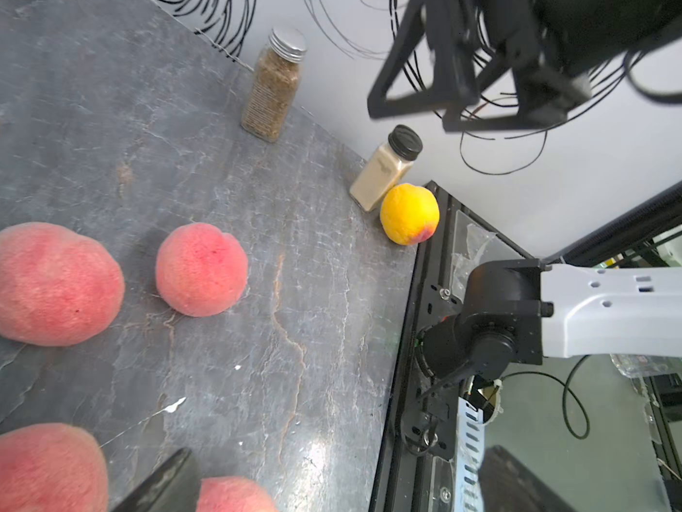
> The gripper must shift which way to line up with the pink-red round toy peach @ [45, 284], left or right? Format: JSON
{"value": "left"}
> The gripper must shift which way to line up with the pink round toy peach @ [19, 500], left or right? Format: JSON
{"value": "left"}
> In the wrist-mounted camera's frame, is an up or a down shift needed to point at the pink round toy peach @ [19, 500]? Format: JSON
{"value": "down"}
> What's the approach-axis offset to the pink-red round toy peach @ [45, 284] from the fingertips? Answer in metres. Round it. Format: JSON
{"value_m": 0.11}
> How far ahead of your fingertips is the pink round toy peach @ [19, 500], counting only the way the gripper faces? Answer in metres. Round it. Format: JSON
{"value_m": 0.03}
